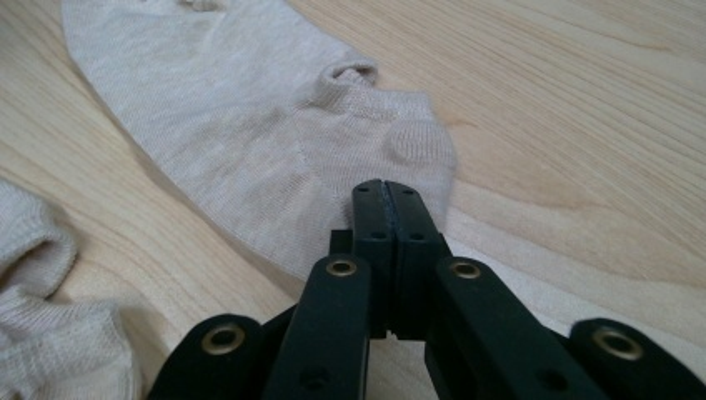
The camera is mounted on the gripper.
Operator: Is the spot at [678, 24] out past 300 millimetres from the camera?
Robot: no
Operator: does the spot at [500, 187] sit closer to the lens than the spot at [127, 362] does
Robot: no
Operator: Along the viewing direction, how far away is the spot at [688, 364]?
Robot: 100 millimetres
